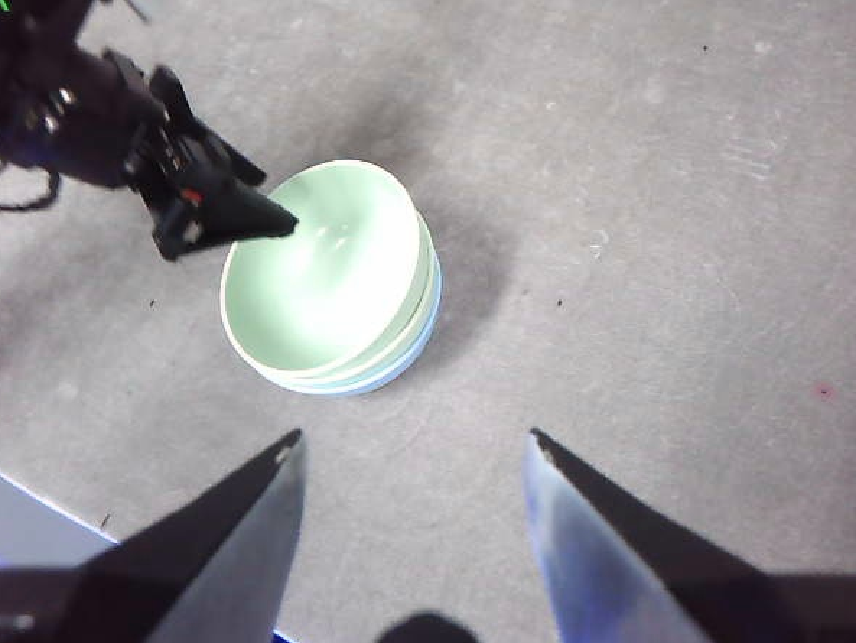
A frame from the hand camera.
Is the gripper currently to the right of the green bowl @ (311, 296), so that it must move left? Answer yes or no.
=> Yes.
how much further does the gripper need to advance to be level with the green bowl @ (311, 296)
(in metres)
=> 0.297m.
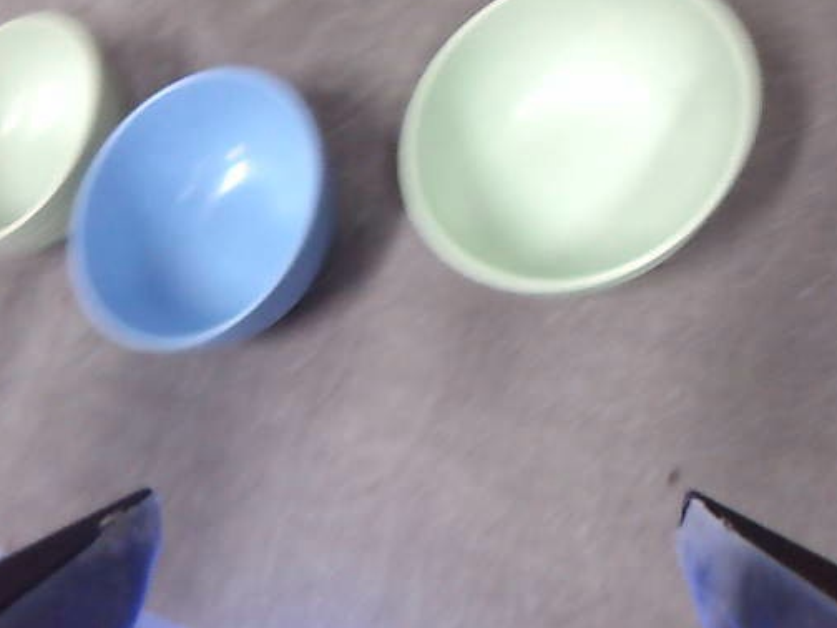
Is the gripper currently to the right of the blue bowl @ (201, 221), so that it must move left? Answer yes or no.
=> Yes.
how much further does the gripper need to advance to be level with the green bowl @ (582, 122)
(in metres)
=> 0.248m.
